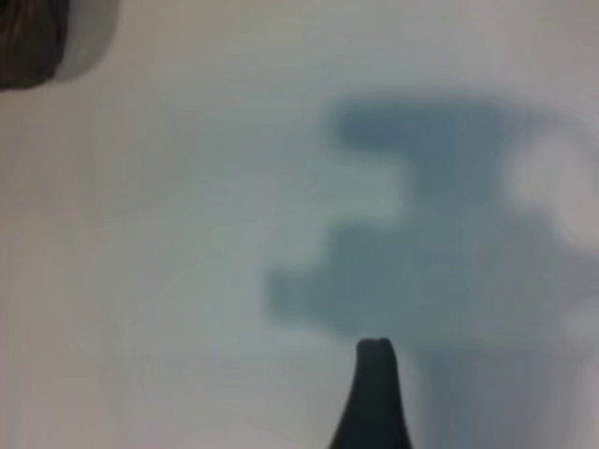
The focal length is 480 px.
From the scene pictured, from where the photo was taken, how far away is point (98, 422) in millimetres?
281

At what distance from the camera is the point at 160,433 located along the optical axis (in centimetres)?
27.9

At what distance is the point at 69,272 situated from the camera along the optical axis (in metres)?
0.31

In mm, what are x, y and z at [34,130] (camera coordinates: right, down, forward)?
(-190, -59, 343)

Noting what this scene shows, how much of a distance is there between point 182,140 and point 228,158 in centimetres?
3.3

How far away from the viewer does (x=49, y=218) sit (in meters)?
0.32

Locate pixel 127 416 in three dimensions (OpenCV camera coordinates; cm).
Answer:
(-10.2, 11.8, 28.2)

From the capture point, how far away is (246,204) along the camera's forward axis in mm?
309

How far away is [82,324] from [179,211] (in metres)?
0.09

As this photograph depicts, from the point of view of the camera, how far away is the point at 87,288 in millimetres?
307

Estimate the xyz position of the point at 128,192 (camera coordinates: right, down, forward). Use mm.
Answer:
(-118, -15, 327)

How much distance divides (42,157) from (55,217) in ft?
0.16

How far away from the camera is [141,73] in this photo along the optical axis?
12.81 inches

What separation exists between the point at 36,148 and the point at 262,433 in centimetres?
24.6

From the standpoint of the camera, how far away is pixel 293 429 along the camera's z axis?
27.9 cm

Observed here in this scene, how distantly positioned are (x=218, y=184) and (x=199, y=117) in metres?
0.04

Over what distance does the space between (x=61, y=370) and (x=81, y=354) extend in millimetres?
14

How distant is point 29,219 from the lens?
321 millimetres
